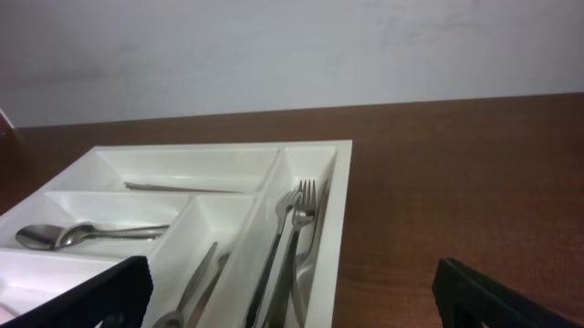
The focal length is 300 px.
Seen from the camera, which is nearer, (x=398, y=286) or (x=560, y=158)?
(x=398, y=286)

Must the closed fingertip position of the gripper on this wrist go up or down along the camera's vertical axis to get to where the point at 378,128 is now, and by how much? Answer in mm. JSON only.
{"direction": "up", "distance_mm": 93}

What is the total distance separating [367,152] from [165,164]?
1.047 ft

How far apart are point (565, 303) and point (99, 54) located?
86.7 cm

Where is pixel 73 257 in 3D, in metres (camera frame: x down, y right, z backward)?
(0.095, -0.217, -0.294)

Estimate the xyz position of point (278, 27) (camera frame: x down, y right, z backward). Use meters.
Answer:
(-0.255, -0.020, -0.555)

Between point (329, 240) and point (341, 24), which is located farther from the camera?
point (341, 24)

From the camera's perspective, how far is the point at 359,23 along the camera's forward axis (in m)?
0.52

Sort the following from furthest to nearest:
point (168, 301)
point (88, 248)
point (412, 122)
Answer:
point (412, 122) > point (88, 248) > point (168, 301)

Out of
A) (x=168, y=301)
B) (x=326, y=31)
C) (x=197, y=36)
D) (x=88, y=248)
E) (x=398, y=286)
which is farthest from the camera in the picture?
(x=197, y=36)

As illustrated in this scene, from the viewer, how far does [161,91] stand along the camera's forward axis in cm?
69.5

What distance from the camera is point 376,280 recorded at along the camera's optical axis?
0.27m

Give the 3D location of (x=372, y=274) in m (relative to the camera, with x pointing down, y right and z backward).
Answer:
(0.104, 0.077, -0.273)

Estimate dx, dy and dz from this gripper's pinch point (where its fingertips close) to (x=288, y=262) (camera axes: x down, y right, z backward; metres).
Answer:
(0.066, 0.000, -0.204)

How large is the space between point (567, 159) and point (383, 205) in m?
0.24

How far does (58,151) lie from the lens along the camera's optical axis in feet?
2.12

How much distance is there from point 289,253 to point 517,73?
507 mm

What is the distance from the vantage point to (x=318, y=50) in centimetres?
56.2

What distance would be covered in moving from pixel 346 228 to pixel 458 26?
405 millimetres

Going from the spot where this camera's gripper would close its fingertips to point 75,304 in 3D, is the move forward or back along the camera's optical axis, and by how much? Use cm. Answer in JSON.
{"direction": "back", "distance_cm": 3.1}

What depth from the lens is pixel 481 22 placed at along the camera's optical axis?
47.8 cm

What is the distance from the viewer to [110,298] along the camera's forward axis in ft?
0.24

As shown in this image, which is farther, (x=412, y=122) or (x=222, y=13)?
(x=222, y=13)

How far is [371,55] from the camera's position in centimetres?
54.4

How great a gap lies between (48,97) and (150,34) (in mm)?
400

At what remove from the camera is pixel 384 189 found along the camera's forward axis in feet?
1.22

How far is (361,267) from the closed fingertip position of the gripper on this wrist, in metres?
0.21
